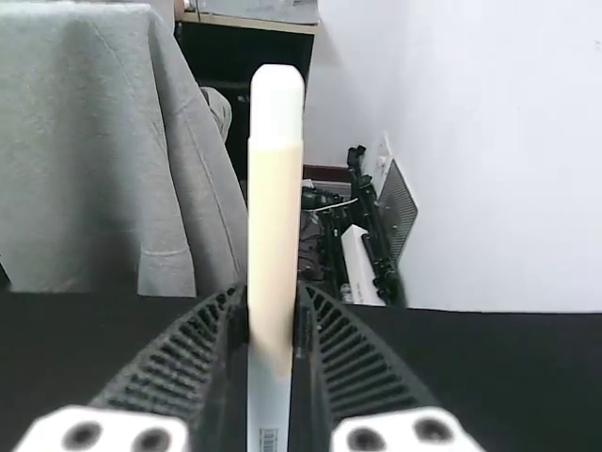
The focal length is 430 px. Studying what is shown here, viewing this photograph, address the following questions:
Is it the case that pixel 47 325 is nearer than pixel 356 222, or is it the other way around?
pixel 47 325

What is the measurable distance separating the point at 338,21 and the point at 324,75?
0.636ft

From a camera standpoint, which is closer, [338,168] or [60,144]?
[60,144]

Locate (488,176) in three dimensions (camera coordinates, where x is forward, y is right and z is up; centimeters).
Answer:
(82.1, 37.0, 8.6)

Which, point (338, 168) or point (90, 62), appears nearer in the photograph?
point (90, 62)

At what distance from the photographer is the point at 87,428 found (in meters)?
0.075

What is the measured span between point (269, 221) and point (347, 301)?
113.9 cm

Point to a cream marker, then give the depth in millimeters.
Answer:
(276, 170), 113 millimeters

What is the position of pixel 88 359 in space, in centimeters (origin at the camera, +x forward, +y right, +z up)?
(40.5, -19.5, -13.0)

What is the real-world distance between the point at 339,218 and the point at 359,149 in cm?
32.4

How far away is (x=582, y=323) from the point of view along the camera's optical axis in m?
0.470

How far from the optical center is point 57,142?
1.721 ft

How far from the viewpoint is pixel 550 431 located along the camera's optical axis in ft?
1.245

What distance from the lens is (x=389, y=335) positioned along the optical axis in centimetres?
44.5

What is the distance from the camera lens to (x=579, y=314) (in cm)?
48.2

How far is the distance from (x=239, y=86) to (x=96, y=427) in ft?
5.382

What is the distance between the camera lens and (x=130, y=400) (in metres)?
0.085

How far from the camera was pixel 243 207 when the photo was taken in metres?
0.663
